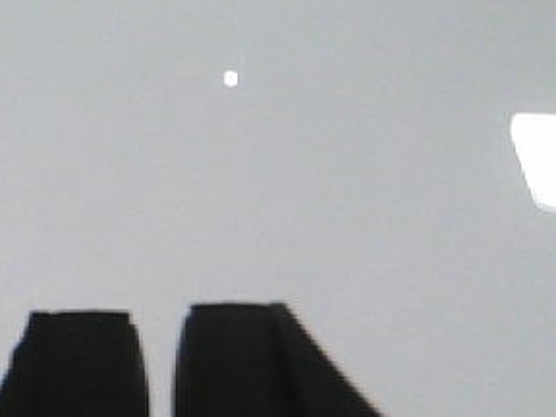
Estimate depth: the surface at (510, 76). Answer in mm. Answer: 556 mm
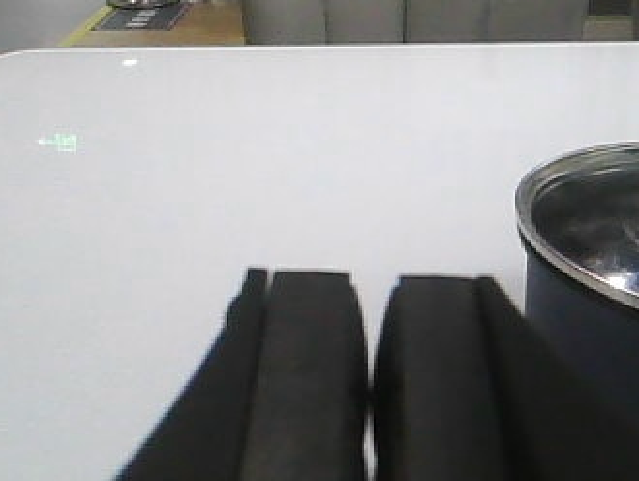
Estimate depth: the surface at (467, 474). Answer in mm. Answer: 89 mm
